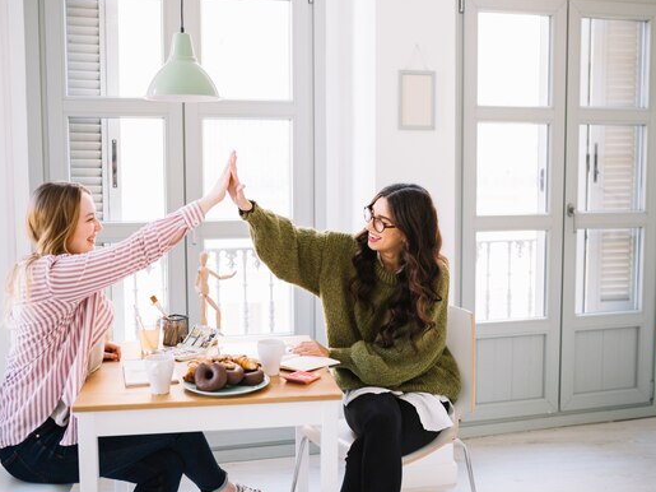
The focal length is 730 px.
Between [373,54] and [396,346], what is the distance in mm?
1397

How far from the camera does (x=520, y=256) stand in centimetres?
370

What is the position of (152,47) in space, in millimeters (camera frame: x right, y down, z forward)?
(-775, -874, 3194)

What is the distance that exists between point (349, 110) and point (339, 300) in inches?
50.8

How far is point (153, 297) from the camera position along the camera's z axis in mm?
2227

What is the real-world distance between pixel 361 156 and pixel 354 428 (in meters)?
1.42

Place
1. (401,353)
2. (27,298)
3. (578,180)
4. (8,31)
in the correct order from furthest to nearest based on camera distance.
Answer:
(578,180), (8,31), (401,353), (27,298)

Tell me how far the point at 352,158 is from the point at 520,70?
985mm

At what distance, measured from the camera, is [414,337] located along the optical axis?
2.28 m

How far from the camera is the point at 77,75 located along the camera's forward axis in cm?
313

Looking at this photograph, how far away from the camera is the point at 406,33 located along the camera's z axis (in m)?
3.13

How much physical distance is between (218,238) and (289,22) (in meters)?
1.05

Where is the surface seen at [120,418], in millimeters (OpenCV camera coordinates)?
(-501, 417, 1758)

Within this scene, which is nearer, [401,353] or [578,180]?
[401,353]

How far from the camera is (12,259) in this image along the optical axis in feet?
10.1

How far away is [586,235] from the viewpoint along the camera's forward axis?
3.78 m

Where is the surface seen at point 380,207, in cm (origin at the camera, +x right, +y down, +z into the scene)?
(17, -13, 237)

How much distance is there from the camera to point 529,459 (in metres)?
3.34

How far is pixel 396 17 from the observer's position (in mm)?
3103

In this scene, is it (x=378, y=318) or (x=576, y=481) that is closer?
(x=378, y=318)

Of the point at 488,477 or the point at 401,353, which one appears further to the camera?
the point at 488,477

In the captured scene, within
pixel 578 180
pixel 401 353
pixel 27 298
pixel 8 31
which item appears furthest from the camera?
pixel 578 180

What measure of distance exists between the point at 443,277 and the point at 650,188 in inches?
78.5
